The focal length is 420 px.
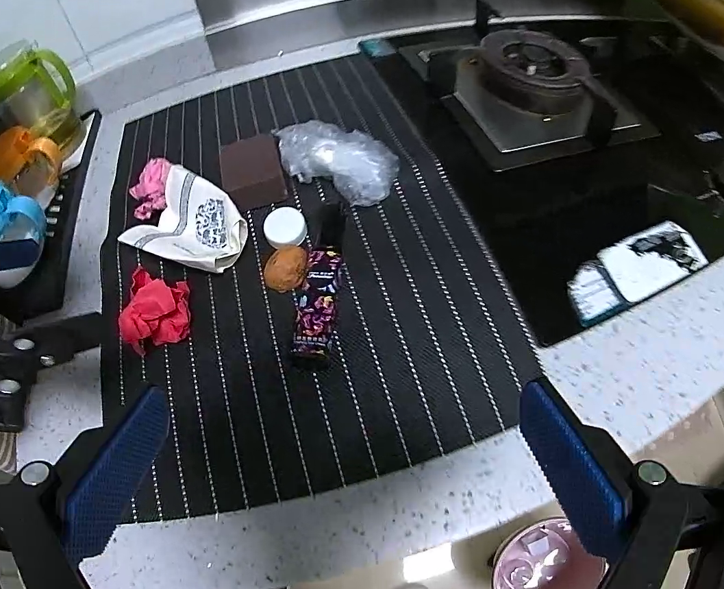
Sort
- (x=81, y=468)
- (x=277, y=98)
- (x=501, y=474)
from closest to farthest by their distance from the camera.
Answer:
1. (x=81, y=468)
2. (x=501, y=474)
3. (x=277, y=98)

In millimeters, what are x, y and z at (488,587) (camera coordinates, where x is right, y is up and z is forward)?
(302, -690, 783)

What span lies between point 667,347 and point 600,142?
18.9 centimetres

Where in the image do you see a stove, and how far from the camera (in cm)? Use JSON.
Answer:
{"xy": [540, 90], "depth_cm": 33.6}

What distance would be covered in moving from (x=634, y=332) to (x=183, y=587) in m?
0.347

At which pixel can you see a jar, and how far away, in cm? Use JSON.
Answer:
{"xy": [286, 227], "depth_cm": 30.8}

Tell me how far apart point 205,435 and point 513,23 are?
1.972 feet

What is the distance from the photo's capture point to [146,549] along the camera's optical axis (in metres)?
0.210

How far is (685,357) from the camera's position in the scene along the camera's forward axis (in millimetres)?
245

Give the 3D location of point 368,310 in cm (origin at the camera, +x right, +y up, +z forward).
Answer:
(0.5, -1.1, 28.5)

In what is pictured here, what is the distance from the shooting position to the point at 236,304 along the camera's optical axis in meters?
0.293

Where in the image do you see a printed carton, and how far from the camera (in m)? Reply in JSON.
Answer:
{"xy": [317, 313], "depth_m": 0.260}

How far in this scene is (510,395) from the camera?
9.81 inches

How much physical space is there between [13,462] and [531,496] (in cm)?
37.9

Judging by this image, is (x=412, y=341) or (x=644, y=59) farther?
(x=644, y=59)

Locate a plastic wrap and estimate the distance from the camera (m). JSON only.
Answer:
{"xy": [341, 159], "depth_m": 0.310}

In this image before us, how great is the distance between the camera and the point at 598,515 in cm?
6.6

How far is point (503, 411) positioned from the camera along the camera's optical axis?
0.245 m

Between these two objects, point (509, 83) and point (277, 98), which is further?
point (277, 98)

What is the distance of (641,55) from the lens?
1.420ft

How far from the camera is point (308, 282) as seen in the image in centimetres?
27.2

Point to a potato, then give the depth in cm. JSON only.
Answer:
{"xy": [286, 269], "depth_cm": 29.0}

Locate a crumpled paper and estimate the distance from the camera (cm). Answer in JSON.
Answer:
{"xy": [154, 313], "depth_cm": 25.2}
